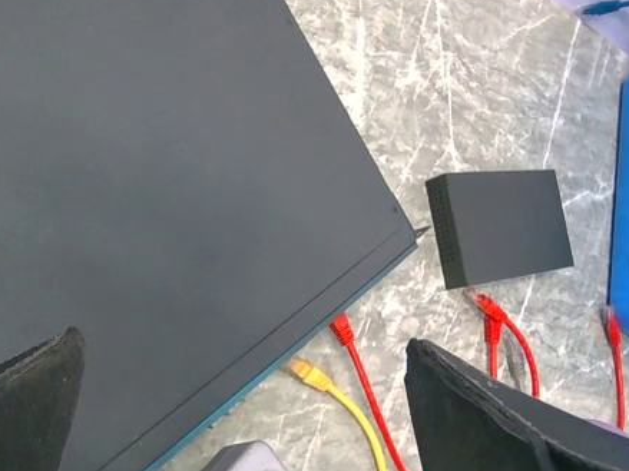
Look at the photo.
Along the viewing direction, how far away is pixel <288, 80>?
About 397 mm
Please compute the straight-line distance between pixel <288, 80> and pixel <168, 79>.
About 89 mm
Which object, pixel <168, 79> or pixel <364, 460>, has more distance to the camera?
Pixel <364, 460>
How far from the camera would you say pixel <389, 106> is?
About 511 mm
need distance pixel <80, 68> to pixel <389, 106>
About 278 mm
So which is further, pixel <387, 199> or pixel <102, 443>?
Pixel <387, 199>
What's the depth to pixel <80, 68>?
About 316 mm
